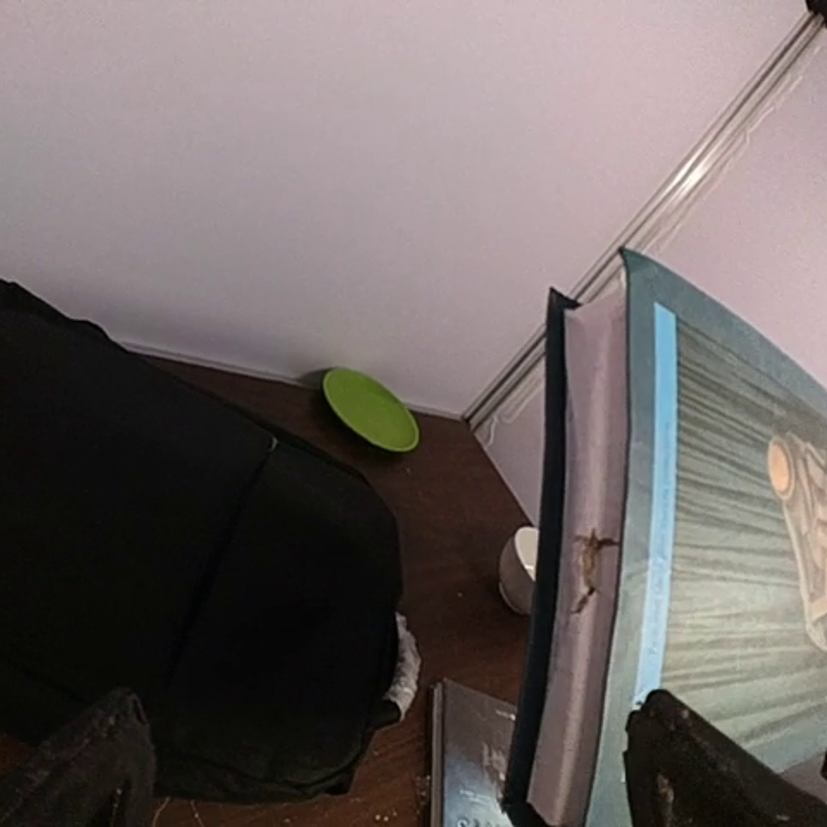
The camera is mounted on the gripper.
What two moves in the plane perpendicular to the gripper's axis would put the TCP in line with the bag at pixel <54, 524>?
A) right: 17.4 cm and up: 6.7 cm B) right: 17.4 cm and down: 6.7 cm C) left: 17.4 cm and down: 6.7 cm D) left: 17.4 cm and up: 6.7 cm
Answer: C
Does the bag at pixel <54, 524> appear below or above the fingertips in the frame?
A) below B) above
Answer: B
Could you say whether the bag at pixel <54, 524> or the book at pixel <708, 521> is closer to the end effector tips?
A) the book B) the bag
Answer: A
